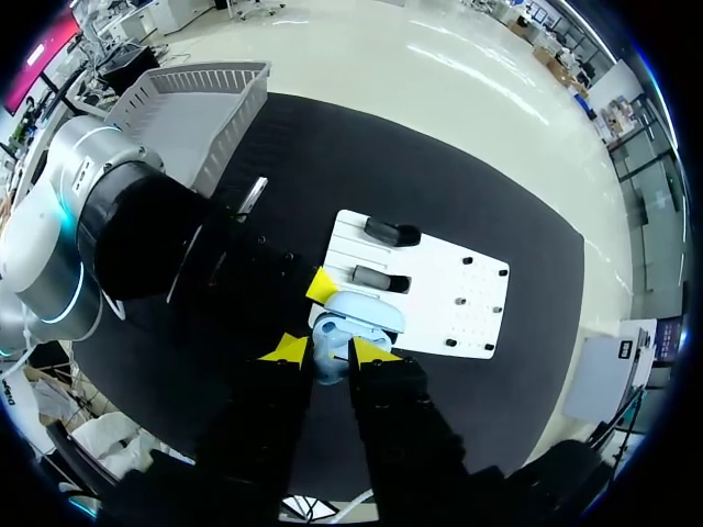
Q1. What's the camera's distance to the pale-blue earbud case seen at <361, 311>? Reply in plain English.
A1. The pale-blue earbud case seen at <361, 311> sits about 0.119 m away.

Q2. From the surface at <405, 301>, how far is the pale-blue earbud case seen at <361, 311>? Reply in plain English.
A2. About 0.187 m apart.

Q3. Camera distance of the surface at <157, 327>? Reply in plain English.
A3. That's 0.252 m.

Q4. Determine whether the surface at <416, 88> or the surface at <305, 160> is closer to the camera. Reply in plain English.
A4. the surface at <305, 160>

Q5. How far does the surface at <210, 391> lie from the point of view of this shot? Reply in plain English.
A5. Looks like 0.246 m.

Q6. From the camera, how far is the surface at <442, 121>? Reply in plain English.
A6. Depth: 0.350 m.

